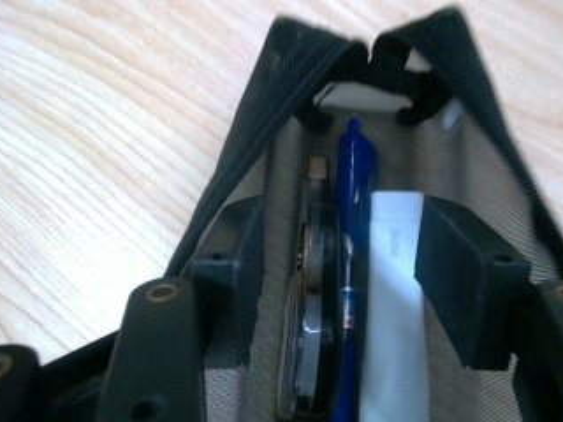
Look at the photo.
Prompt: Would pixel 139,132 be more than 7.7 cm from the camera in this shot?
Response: yes

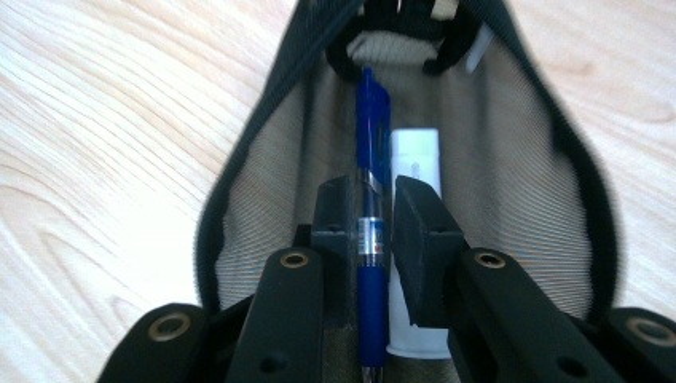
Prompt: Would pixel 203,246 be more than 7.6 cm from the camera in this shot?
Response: yes

